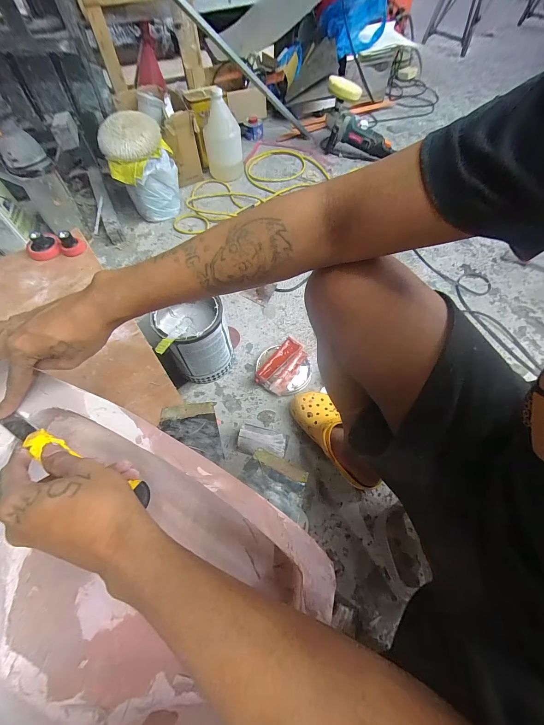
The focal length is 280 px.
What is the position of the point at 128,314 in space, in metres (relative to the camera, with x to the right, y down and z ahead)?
(-0.147, -0.049, 0.285)

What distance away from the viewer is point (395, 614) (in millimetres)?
518

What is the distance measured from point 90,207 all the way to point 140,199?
29.2 cm

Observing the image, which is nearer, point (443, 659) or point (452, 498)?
point (443, 659)

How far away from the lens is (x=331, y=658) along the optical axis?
0.526 ft

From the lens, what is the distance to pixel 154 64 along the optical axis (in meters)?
1.350

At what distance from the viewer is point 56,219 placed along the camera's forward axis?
0.958 metres

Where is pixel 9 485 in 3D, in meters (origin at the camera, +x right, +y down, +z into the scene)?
(-0.203, 0.095, 0.216)

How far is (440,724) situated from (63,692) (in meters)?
0.320

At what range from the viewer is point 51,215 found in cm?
94.4

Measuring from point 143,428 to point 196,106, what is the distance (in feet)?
4.370

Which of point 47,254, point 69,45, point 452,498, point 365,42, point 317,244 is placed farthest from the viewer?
point 365,42

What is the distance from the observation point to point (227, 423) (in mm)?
705

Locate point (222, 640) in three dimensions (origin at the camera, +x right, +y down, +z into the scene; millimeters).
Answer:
(-27, 156, 156)

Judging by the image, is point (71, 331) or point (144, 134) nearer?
point (71, 331)

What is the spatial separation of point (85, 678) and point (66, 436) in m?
0.240

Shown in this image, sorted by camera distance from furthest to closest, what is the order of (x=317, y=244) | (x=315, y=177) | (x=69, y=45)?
(x=315, y=177) → (x=69, y=45) → (x=317, y=244)

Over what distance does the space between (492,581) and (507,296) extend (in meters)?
0.937

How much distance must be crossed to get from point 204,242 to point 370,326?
186 mm

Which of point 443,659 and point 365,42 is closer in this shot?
point 443,659

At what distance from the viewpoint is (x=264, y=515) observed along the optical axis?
0.836 ft

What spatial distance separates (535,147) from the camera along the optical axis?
6.39 inches

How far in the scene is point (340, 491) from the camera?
631 mm
